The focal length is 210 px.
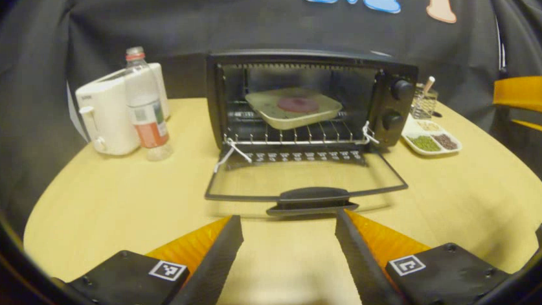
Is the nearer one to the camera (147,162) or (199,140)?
(147,162)

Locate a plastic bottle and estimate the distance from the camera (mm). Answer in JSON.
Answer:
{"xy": [146, 108], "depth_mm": 318}

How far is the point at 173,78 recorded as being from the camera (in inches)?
24.62

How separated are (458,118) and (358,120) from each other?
504 millimetres

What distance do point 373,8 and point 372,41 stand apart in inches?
5.44

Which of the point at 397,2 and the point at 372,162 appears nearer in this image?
the point at 372,162

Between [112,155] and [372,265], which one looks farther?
[112,155]

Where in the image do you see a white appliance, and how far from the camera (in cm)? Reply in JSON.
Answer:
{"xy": [110, 111], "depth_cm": 31.7}

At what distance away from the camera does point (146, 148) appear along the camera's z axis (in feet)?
1.223

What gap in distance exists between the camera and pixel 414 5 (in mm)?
423

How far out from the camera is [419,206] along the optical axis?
0.261m

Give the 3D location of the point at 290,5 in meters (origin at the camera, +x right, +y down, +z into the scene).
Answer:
(0.055, -0.505, 0.481)

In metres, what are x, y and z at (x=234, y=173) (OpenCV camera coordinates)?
(-0.063, 0.042, 0.357)

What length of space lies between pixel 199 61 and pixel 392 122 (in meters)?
0.601

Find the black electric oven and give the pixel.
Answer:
(313,102)

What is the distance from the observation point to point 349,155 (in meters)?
0.382

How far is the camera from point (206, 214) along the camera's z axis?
11.22 inches

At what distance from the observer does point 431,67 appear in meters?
0.563

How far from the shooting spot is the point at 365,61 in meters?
0.265

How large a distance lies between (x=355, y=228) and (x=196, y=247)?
98 millimetres
